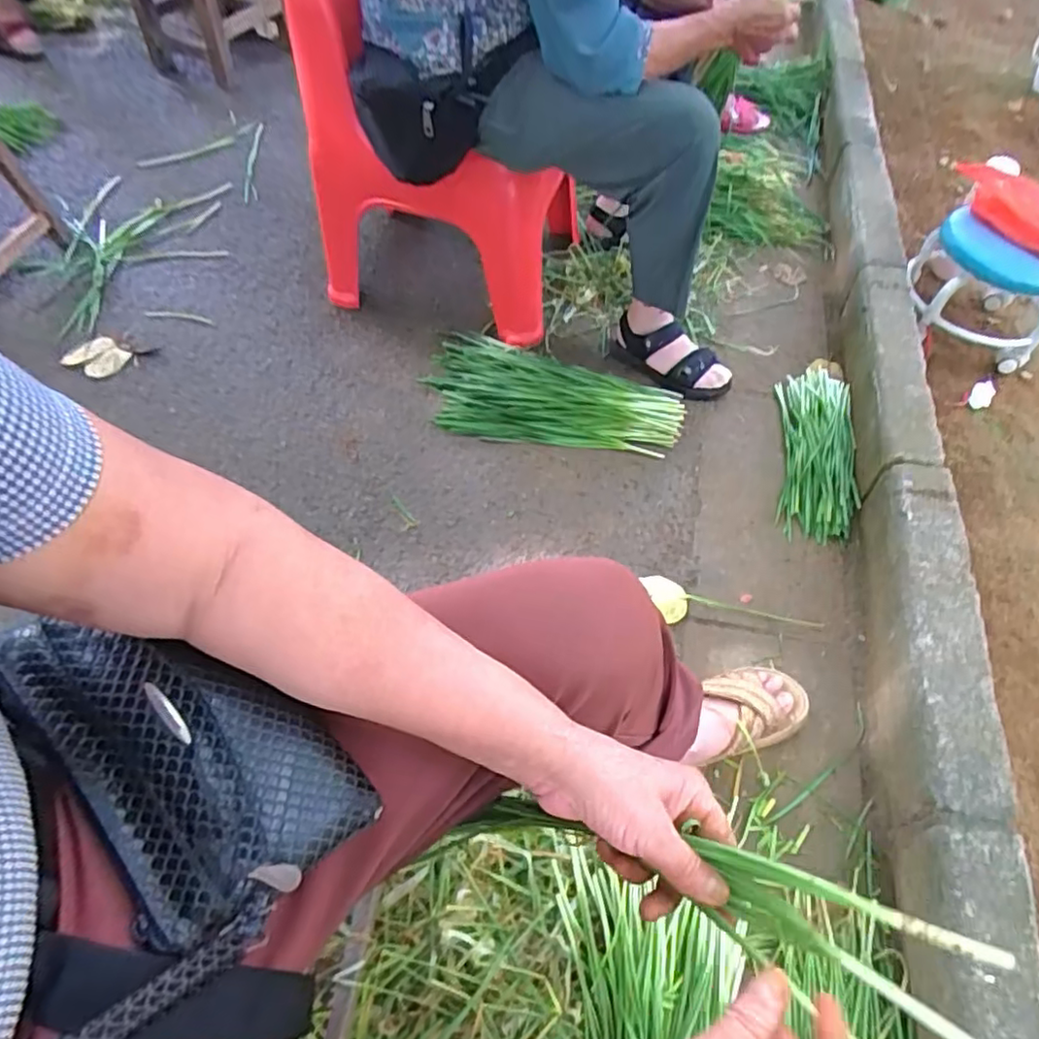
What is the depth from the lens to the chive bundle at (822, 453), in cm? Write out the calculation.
Edges: (815, 363), (818, 543)
Actual size across the line of sight ≈ 30.1 cm
Size in the image = √((818 − 815)² + (543 − 363)²) = 180 px
Focal length ≈ 650 px
Distance from the camera = focal length × actual size ÷ size in the image = 650 × 30.1 ÷ 180 = 108.7 cm
